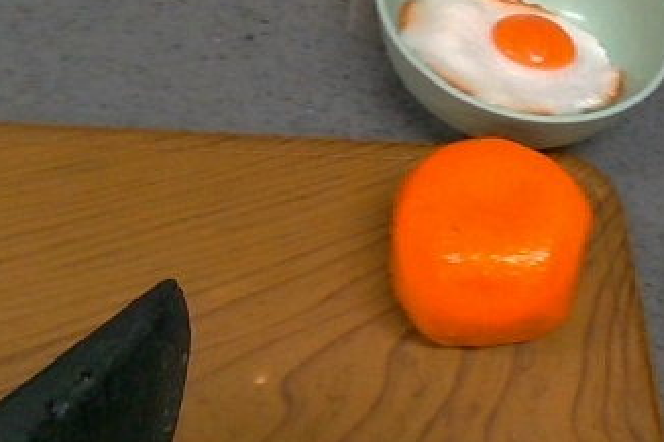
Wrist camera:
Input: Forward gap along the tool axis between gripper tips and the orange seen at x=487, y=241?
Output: 13.9 centimetres
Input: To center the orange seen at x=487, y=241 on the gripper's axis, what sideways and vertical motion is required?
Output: 0.3 centimetres right; 8.8 centimetres down
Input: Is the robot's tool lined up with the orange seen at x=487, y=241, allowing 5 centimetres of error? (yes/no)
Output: No
